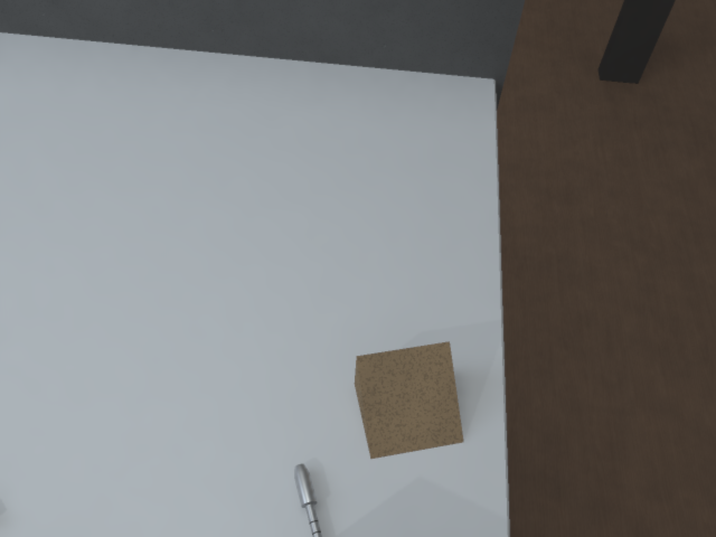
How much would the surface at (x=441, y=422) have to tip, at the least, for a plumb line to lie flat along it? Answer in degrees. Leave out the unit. 55
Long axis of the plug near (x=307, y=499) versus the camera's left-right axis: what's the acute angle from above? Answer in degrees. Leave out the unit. 74
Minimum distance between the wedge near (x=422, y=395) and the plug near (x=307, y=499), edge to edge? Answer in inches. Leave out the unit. 2
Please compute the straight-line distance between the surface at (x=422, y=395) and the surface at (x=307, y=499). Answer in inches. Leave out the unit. 4
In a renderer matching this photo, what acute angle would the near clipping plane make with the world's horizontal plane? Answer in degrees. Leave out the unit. 37
